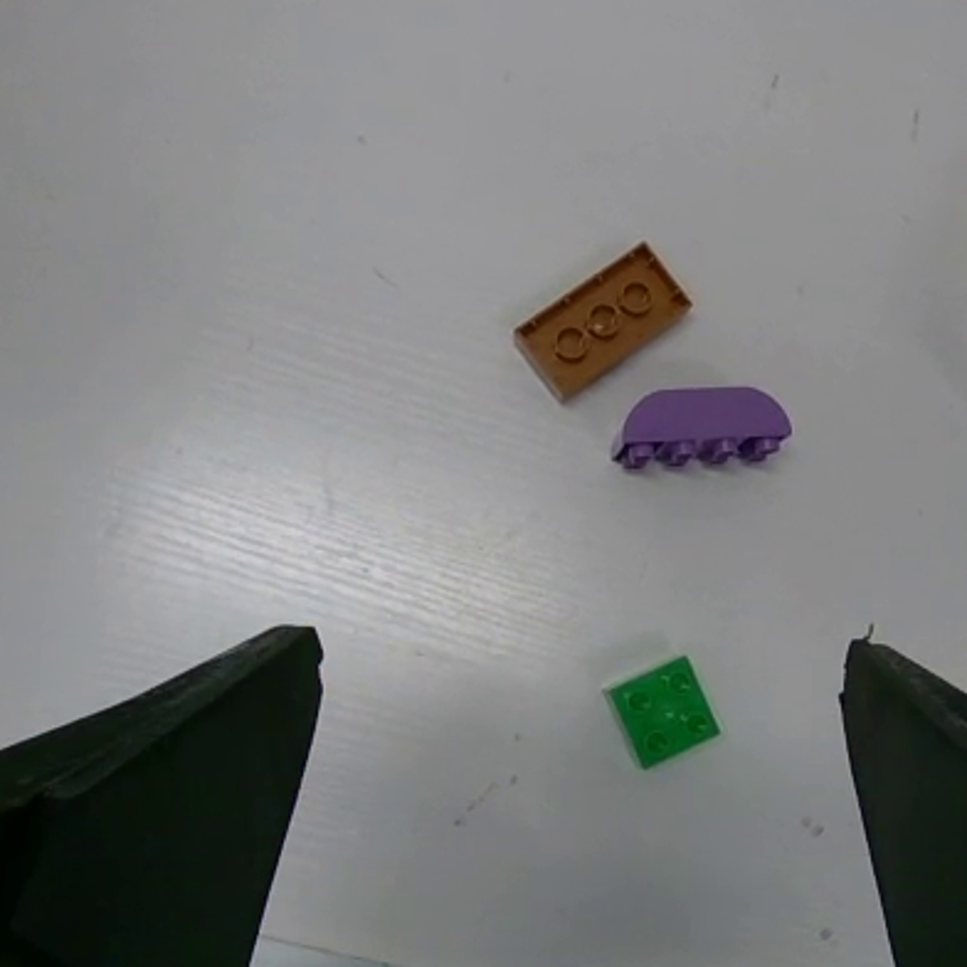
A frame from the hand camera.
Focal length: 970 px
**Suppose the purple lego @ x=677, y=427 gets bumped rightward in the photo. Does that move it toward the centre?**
no

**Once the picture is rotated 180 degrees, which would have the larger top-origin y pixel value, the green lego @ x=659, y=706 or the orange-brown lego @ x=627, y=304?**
the orange-brown lego

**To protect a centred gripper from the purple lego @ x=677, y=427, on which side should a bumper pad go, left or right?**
right

